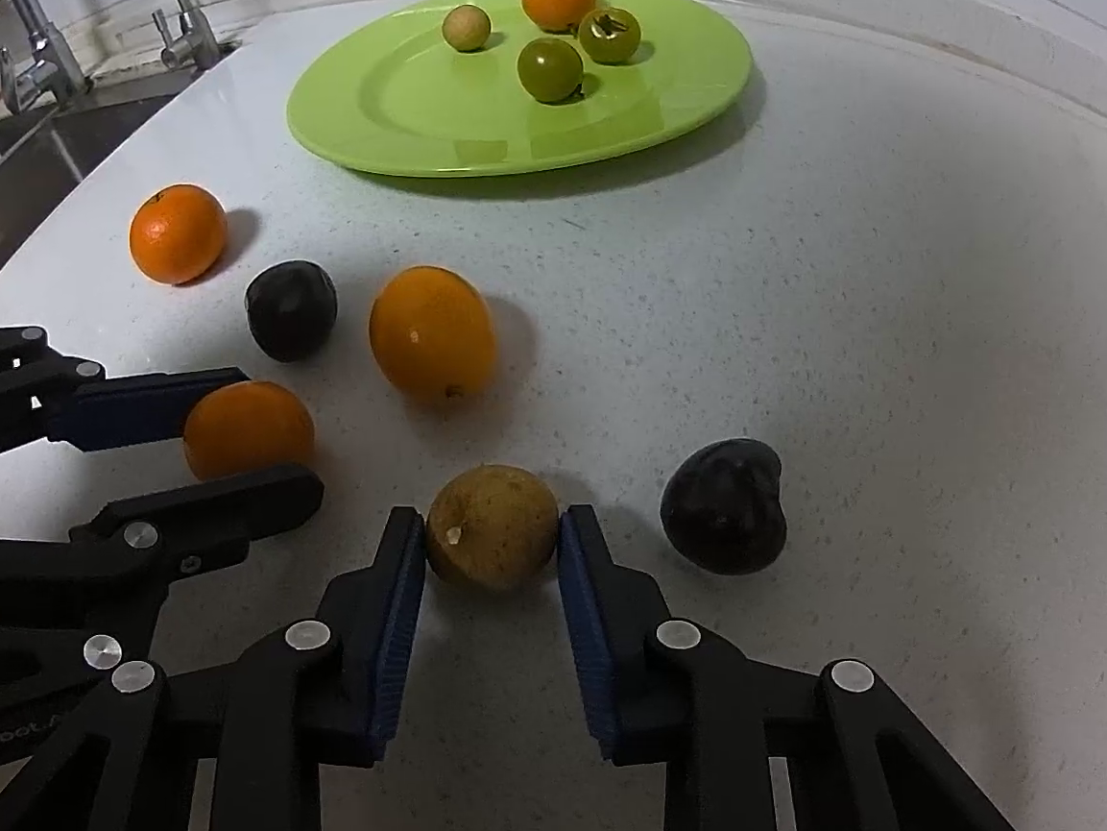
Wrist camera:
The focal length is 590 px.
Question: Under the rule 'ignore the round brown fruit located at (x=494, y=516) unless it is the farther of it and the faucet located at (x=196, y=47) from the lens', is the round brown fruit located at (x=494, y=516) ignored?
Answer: yes

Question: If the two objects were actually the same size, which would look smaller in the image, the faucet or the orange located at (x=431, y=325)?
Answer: the faucet

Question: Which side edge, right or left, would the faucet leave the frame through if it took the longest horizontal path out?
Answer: right

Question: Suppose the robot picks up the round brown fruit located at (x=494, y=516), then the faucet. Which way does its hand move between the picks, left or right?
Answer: left

